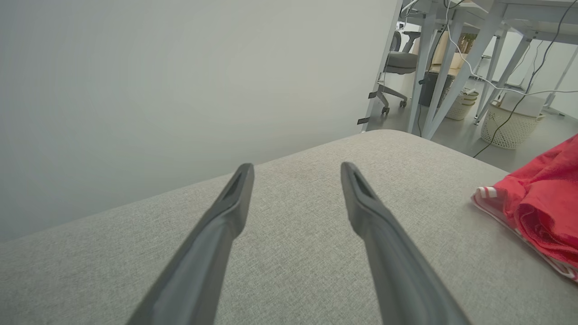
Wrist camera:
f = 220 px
<question>Judging by depth only, is the spot at pixel (237, 280) nearer to the viewer than the spot at pixel (365, 146)? Yes or no?</question>
<answer>Yes</answer>
<question>Please report the distance between the lens and the spot at pixel (317, 278). Use centimetres.</question>
<answer>18.0</answer>
<question>whats closer to the camera the spot at pixel (170, 82) or the spot at pixel (270, 172)</question>
<answer>spot at pixel (270, 172)</answer>
<question>Would you say the spot at pixel (243, 29) or the spot at pixel (390, 179) is farther from the camera?</question>
<answer>spot at pixel (243, 29)</answer>
<question>What is the Euclidean distance between the spot at pixel (390, 179) and the spot at pixel (170, 82) (centimetres)?</question>
<answer>40.4</answer>
<question>Tell me the distance between the spot at pixel (237, 280) and the spot at pixel (317, 278). Use centimetres.</question>
<answer>6.5</answer>
